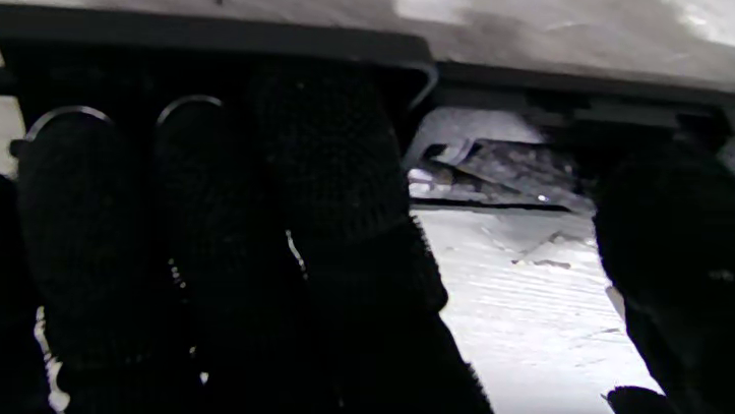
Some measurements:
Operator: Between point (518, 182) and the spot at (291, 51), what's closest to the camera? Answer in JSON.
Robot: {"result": "spot at (291, 51)"}
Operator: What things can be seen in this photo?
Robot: Dark textured fingers, a long black bar-like part, a pale surface, and a gap with some greyish material in it.
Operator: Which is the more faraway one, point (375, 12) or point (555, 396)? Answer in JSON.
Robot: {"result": "point (555, 396)"}
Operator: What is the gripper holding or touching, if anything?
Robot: Seemingly a dark, bar-like edge
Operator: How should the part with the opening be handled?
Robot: Gently, by its solid edge
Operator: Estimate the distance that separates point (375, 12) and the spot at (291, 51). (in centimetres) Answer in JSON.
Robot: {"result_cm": 1.3}
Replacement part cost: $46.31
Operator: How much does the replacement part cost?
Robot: The replacement part costs $46.31.
